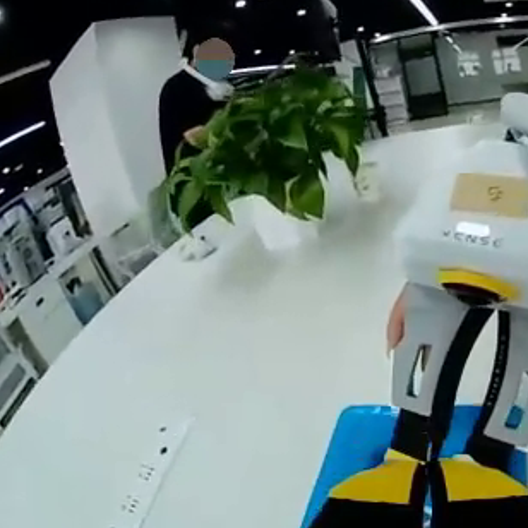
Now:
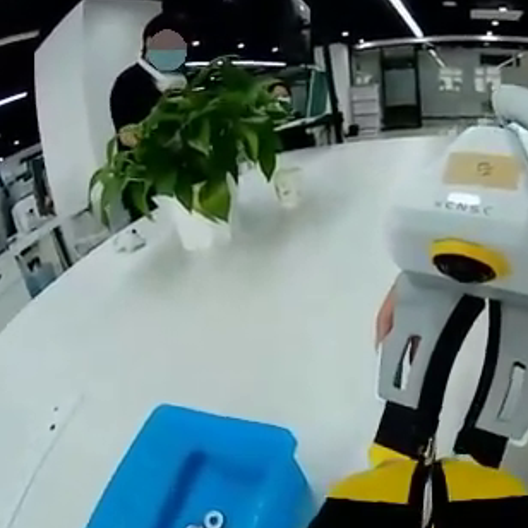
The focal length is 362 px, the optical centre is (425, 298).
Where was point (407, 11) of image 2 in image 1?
[420, 0]
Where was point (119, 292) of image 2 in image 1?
[203, 299]
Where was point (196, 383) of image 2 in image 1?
[346, 379]
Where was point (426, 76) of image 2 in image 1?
[445, 63]
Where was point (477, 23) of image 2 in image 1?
[491, 6]
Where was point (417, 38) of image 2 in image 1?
[432, 26]
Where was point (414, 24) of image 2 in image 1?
[428, 13]
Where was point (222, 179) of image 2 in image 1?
[313, 175]
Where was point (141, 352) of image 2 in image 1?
[260, 356]
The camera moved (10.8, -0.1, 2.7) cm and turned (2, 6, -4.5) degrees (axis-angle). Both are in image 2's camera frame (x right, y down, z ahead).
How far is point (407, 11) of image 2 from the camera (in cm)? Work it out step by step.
Match in image 1: (420, 0)
Lens distortion: too large to triangulate
Depth by eye ~ 417.2 cm
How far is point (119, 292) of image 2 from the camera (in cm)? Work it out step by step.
Match in image 1: (203, 299)
Lens distortion: too large to triangulate
Depth by eye ~ 47.5 cm
